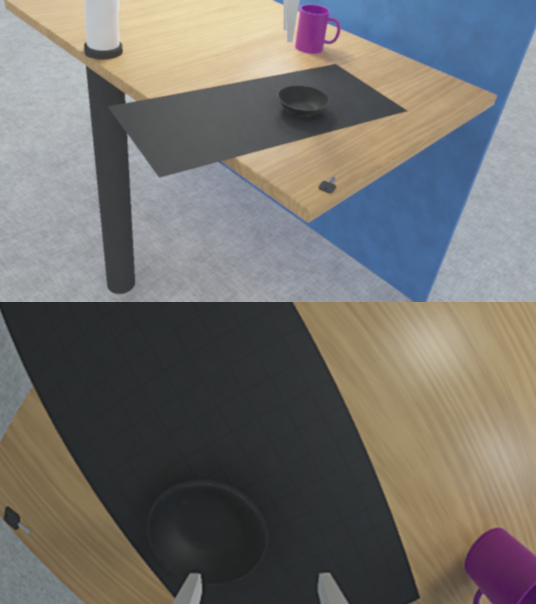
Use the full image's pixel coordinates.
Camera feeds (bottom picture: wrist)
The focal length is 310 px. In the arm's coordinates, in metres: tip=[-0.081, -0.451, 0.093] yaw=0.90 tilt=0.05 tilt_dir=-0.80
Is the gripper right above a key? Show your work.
Key: at (15, 519)
Where the gripper would land: (260, 482)
Gap right in the picture ≈ -0.311 m
Gap up in the picture ≈ -0.055 m
Picture right, in the arm's axes = (cos(yaw), sin(yaw)) = (cos(0.90), sin(0.90)) = (0.622, 0.783)
Picture up, in the arm's axes = (-sin(yaw), cos(yaw)) = (-0.783, 0.622)
Move = gap right · picture right + gap up · picture up = -0.311 · (0.622, 0.783) + (-0.055) · (-0.783, 0.622) = (-0.150, -0.278) m
New position = tip + move = (-0.081, -0.451) + (-0.150, -0.278) = (-0.231, -0.729) m
Distance to move = √((-0.150)² + (-0.278)²) = 0.316 m
Lined up (within 0.02 m)? 0.316 ≥ 0.02, so no
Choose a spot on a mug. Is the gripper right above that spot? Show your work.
Mug: at (509, 580)
Where the gripper would land: (260, 482)
Gap right in the picture ≈ 0.265 m
Gap up in the picture ≈ -0.087 m
Picture right, in the arm's axes = (cos(yaw), sin(yaw)) = (cos(0.90), sin(0.90)) = (0.622, 0.783)
Picture up, in the arm's axes = (-sin(yaw), cos(yaw)) = (-0.783, 0.622)
Move = gap right · picture right + gap up · picture up = 0.265 · (0.622, 0.783) + (-0.087) · (-0.783, 0.622) = (0.233, 0.153) m
New position = tip + move = (-0.081, -0.451) + (0.233, 0.153) = (0.152, -0.298) m
Distance to move = √(0.233² + 0.153²) = 0.279 m
Lined up (within 0.02 m)? 0.279 ≥ 0.02, so no
